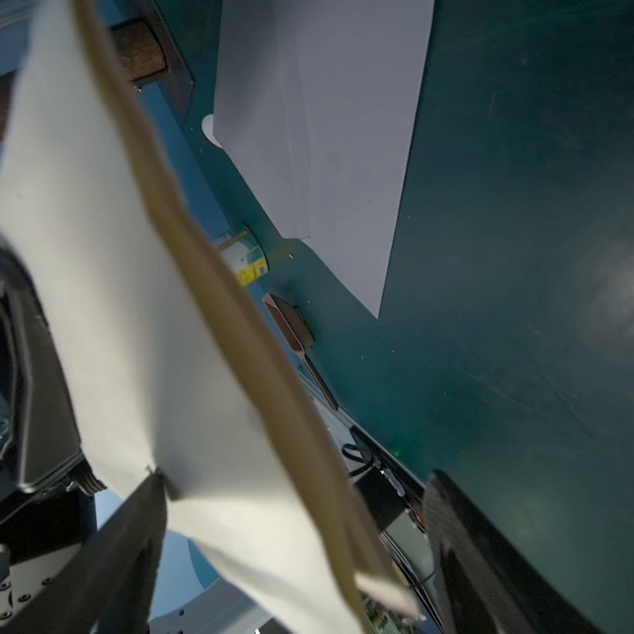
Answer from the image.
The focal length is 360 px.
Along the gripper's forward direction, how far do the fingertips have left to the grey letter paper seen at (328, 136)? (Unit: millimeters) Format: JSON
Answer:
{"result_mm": 179}
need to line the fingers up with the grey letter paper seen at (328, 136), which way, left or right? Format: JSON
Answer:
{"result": "right"}
